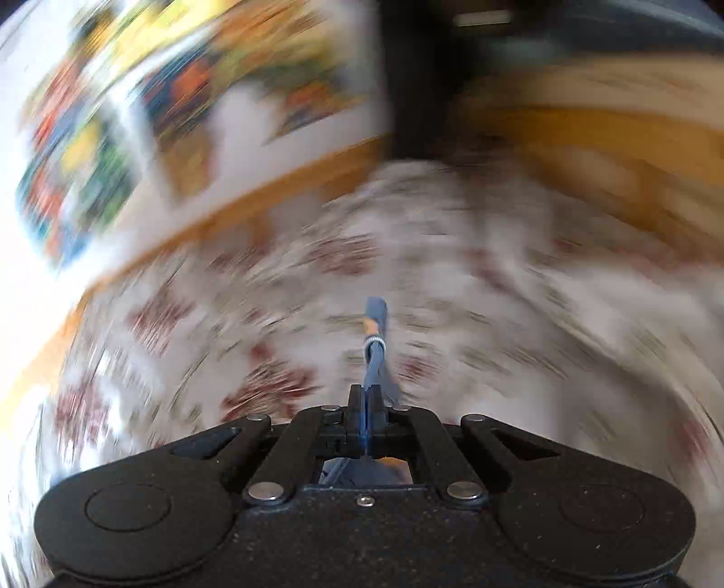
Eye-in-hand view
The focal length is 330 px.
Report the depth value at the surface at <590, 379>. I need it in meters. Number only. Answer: 0.220
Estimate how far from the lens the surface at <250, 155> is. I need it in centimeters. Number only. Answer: 73.7
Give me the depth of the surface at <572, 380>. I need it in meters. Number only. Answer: 0.237
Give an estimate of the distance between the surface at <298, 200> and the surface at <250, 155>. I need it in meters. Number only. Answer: 0.176
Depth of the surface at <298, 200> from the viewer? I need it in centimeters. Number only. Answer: 75.2
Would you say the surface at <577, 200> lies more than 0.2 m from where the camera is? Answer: Yes.
